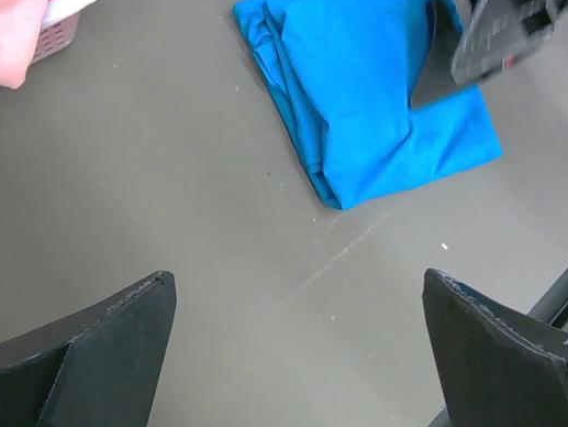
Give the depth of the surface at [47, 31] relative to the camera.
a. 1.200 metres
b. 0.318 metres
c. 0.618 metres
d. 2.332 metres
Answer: b
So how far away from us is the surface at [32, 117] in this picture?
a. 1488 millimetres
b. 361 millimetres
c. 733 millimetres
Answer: b
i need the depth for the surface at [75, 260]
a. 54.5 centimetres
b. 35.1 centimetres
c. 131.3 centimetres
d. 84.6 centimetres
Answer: b
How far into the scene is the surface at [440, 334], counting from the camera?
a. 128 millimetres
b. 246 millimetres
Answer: a
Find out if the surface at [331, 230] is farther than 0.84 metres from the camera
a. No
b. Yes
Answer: a
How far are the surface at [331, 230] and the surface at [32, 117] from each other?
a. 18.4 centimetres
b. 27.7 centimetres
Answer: b
